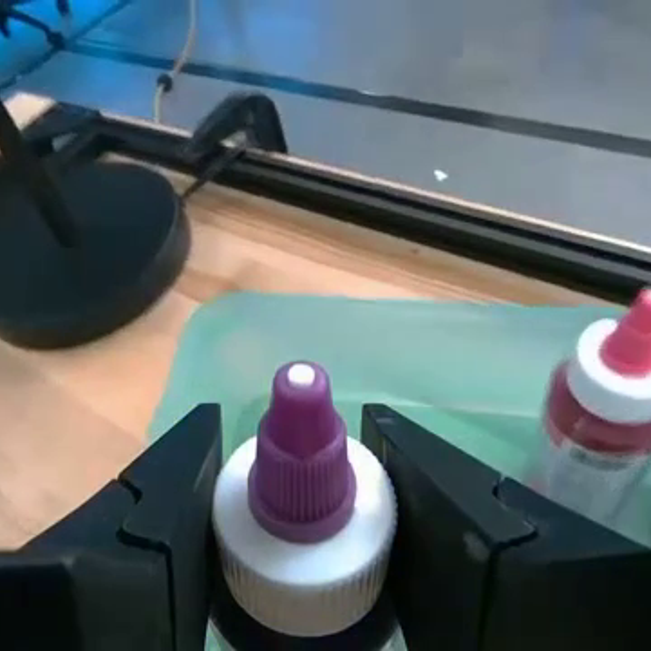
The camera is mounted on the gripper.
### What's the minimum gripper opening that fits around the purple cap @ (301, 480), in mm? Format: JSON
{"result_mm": 12}

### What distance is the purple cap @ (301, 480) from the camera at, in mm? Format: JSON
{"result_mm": 76}

